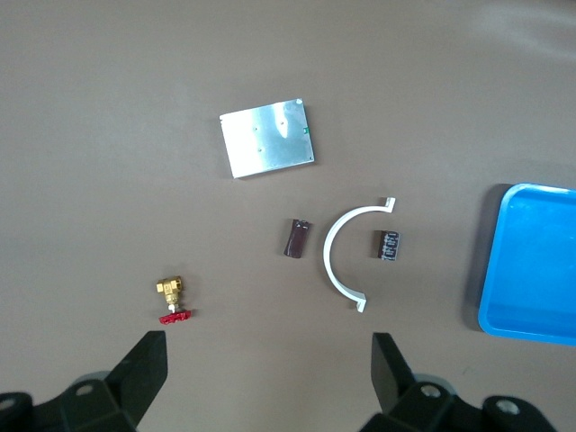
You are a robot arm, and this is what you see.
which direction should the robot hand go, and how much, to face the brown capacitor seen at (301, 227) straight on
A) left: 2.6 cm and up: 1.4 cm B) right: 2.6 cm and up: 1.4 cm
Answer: B
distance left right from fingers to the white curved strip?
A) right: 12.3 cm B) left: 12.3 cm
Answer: A
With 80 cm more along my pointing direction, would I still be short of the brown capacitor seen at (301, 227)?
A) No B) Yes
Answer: A
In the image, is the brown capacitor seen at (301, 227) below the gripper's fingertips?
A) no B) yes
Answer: A
